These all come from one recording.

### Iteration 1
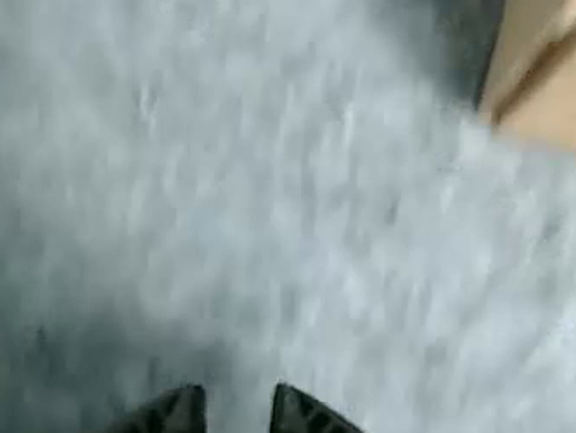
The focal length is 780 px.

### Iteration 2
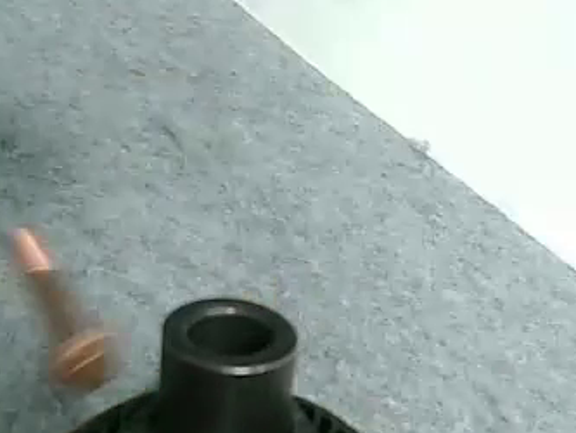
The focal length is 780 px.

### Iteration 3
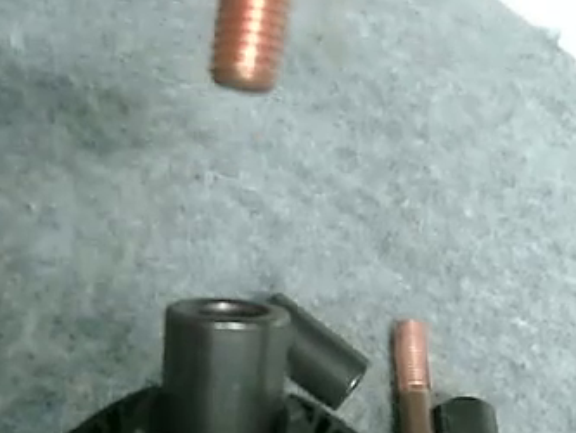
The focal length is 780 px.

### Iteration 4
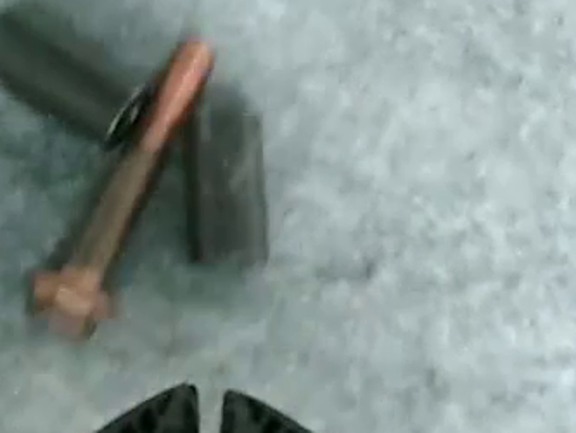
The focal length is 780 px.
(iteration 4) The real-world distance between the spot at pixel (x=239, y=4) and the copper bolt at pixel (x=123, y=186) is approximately 5.6 cm.
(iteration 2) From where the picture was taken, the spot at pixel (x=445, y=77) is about 47.3 cm away.
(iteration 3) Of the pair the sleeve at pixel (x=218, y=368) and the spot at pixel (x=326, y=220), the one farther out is the spot at pixel (x=326, y=220).
